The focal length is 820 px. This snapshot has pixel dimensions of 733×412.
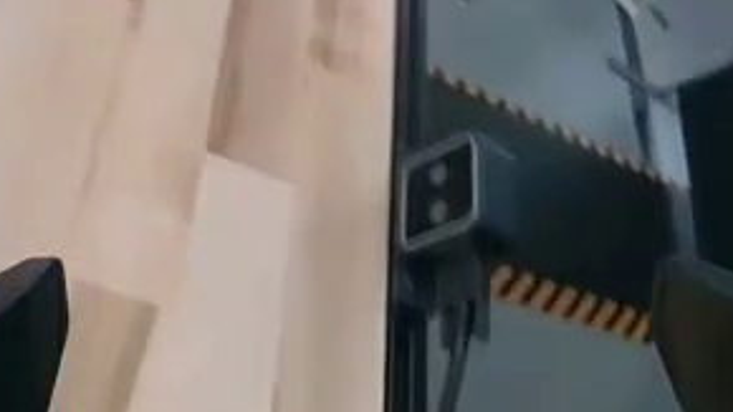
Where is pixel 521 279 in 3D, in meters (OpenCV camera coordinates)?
(0.310, 0.146, 1.711)

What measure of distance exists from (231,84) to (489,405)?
1290mm

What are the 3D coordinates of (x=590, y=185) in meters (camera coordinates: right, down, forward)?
(0.519, -0.050, 1.975)

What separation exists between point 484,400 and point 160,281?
131.6 centimetres

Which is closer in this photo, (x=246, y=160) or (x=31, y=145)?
(x=31, y=145)

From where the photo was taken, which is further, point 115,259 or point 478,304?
point 478,304

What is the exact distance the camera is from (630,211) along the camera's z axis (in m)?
2.035

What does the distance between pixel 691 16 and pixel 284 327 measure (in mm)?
2733

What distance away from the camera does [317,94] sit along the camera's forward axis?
0.377 metres

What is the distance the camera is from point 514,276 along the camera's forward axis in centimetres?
169.7

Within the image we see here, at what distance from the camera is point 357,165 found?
0.375m

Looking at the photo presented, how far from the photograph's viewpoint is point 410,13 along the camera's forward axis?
446 millimetres

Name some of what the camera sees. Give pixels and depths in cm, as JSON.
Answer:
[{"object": "black rail", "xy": [403, 74], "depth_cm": 42.1}]

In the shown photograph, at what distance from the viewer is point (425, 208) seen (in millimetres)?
354

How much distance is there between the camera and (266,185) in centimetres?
33.9

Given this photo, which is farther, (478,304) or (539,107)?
(539,107)

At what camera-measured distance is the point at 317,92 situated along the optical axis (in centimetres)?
37.8

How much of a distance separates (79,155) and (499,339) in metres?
1.404
